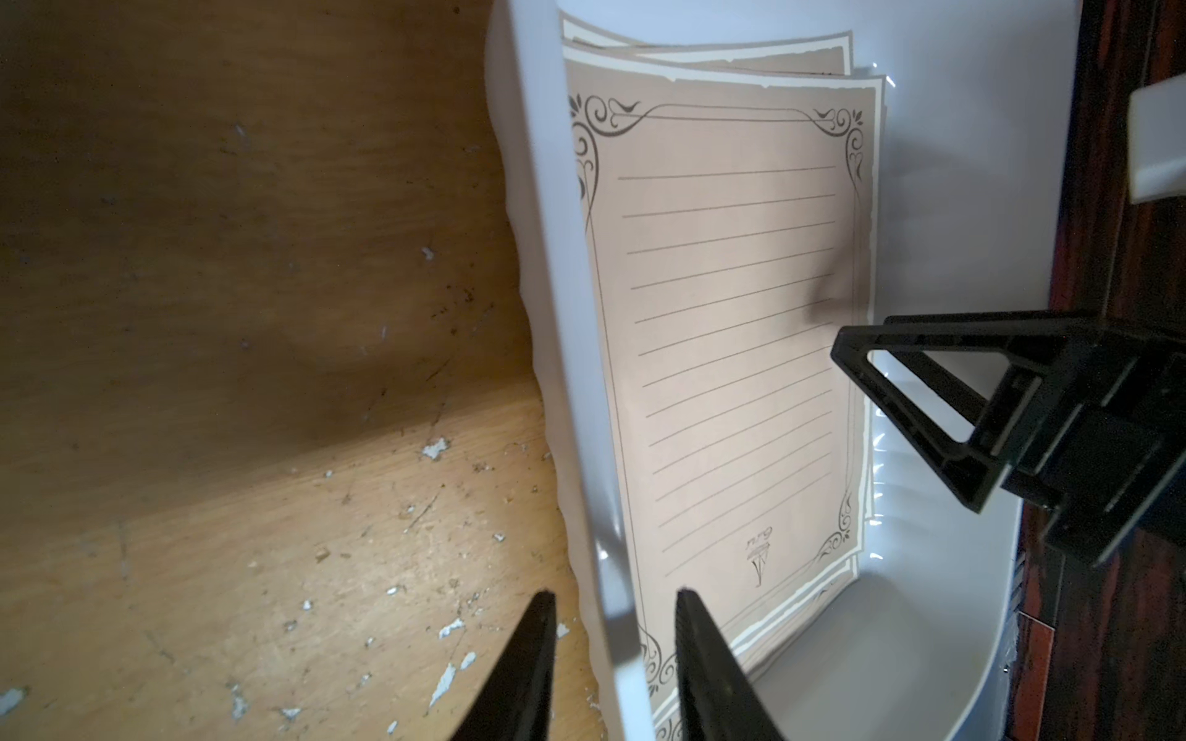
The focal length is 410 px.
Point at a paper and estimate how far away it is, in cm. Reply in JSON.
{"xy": [726, 165], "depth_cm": 16.5}
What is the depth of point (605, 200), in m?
0.14
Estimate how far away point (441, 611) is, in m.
0.14
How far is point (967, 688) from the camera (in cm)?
22.7
